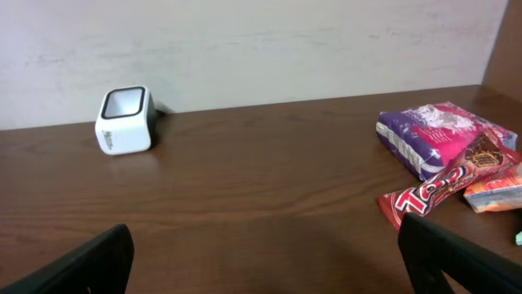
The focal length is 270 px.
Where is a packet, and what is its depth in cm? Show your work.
Location: (486, 156)
Endpoints: (383, 212), (502, 145)
Apparent span = √((502 − 383)² + (212 − 145)²) = 137 px
Physical span ≈ 16.5 cm
Depth = focal length × physical span ÷ apparent span = 270 × 16.5 ÷ 137 = 32.5 cm
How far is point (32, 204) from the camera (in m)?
0.381
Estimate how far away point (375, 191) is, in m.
0.348
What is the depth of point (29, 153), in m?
0.510
